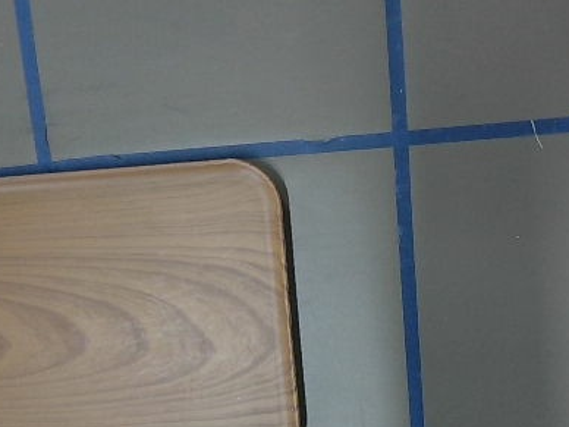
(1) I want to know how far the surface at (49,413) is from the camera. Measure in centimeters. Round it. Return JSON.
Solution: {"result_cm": 49}
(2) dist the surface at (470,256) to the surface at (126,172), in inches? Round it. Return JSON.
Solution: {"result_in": 9}
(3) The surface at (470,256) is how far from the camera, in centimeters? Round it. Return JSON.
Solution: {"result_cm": 45}
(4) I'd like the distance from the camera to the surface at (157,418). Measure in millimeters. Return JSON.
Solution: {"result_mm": 485}
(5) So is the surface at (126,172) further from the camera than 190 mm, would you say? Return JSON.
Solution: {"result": true}
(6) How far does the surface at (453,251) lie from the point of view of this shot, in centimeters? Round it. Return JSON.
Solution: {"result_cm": 45}
